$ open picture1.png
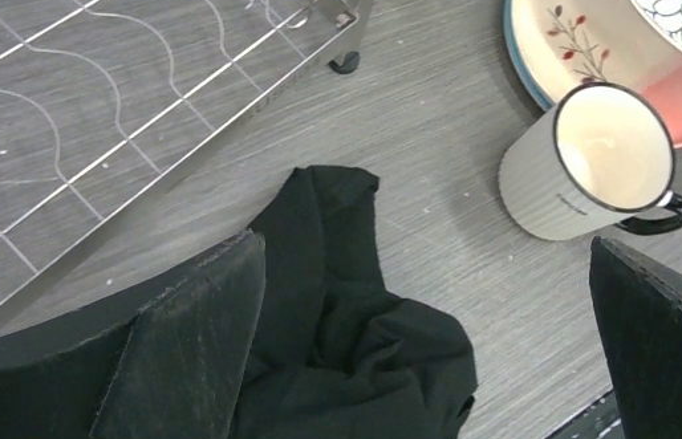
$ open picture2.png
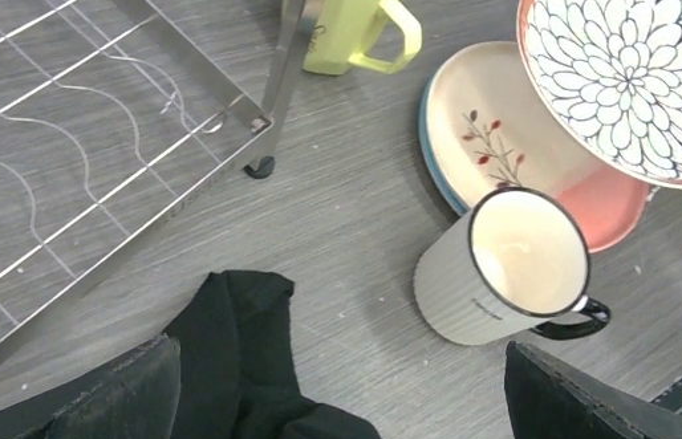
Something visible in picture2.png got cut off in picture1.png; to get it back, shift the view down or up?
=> up
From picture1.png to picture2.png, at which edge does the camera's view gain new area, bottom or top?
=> top
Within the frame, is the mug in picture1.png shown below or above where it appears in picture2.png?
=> above
